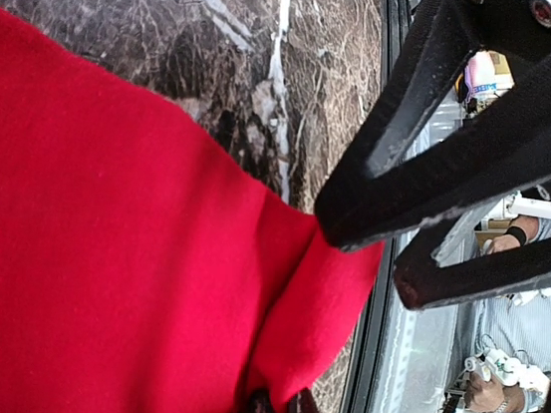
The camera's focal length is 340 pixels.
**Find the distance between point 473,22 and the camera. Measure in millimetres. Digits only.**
66

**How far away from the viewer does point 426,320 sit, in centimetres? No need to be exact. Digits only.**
30

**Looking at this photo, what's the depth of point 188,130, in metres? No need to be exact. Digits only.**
0.07

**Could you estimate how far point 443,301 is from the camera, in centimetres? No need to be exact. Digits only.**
8

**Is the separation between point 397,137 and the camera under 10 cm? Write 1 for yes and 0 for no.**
1

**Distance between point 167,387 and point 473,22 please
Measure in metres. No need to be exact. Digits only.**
0.11

